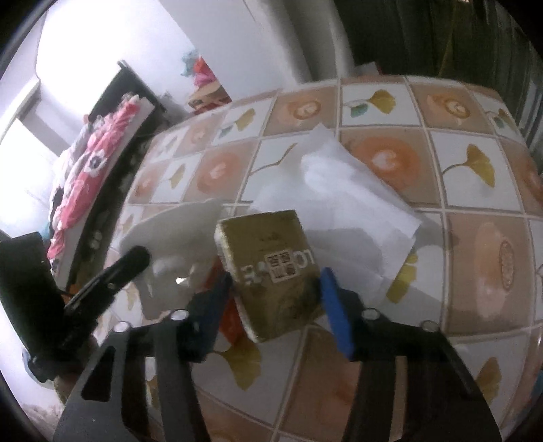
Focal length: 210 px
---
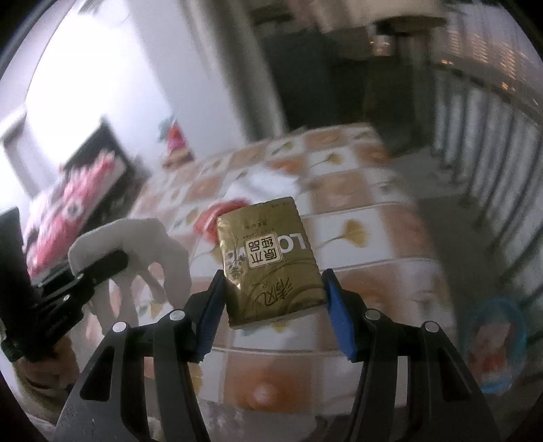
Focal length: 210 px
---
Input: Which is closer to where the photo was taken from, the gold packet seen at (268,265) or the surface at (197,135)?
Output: the gold packet seen at (268,265)
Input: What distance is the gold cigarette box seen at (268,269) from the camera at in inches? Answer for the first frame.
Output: 4.2 inches
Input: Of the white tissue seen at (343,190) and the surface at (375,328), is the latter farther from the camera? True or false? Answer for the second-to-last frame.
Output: false
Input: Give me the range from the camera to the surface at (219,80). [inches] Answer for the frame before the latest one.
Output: 28.5 inches
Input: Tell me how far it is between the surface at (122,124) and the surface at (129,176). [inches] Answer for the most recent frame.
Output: 24.4 inches
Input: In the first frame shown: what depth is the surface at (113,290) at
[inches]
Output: 4.2 inches
